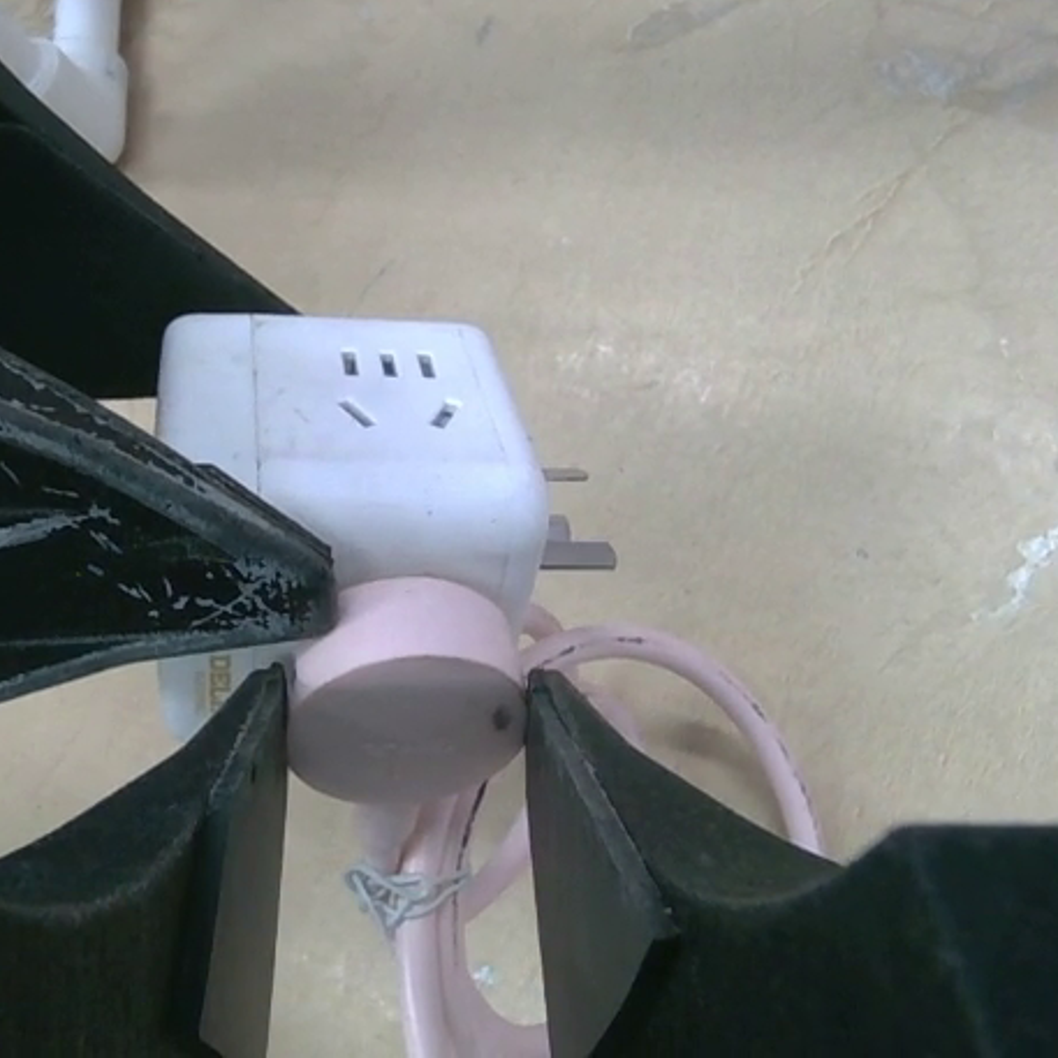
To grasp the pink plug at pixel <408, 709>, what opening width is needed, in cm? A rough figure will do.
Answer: roughly 3 cm
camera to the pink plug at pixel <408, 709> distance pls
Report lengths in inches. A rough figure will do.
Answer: roughly 5 in
